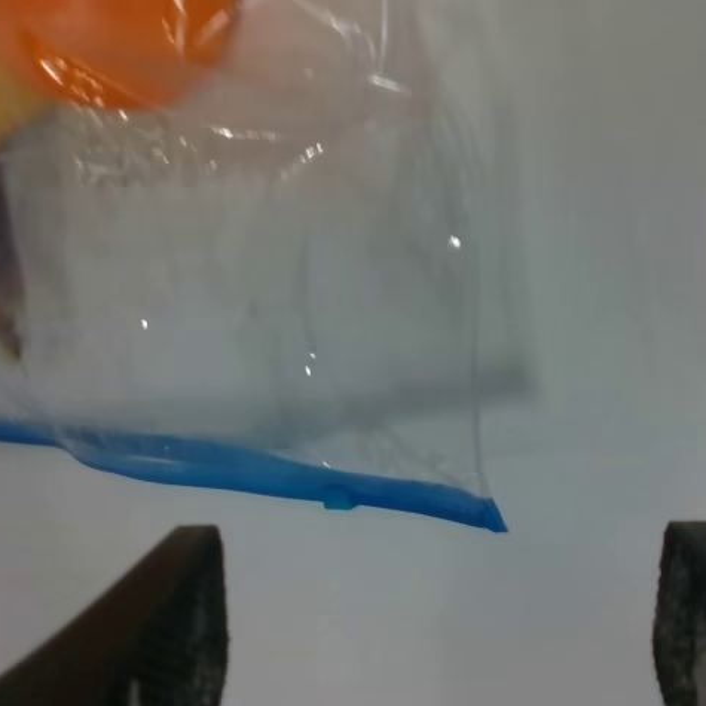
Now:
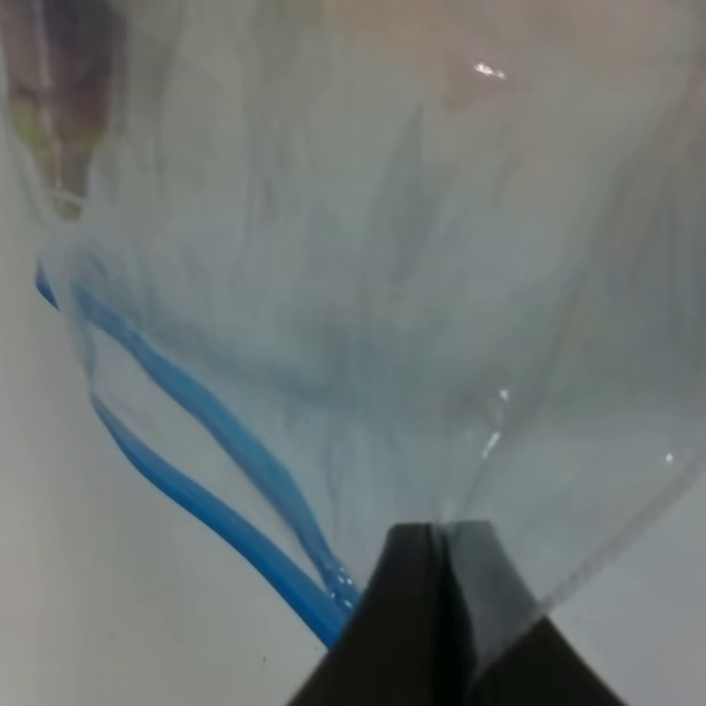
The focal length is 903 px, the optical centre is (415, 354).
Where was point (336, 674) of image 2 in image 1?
on the gripper
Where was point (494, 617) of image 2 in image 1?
on the gripper
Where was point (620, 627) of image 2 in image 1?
[373, 518]
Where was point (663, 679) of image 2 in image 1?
[394, 536]
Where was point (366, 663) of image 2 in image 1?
on the gripper
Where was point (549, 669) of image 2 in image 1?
on the gripper
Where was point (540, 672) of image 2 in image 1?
on the gripper
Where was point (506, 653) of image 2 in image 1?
on the gripper
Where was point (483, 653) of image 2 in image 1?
on the gripper
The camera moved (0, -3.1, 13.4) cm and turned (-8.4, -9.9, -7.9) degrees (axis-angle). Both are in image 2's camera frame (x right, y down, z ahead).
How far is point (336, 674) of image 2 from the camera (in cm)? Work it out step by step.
In image 1: it moves with the camera, so can't triangulate
Estimated depth ~ 8.2 cm
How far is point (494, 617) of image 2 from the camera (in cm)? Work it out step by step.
In image 1: it moves with the camera, so can't triangulate
Estimated depth ~ 9.2 cm
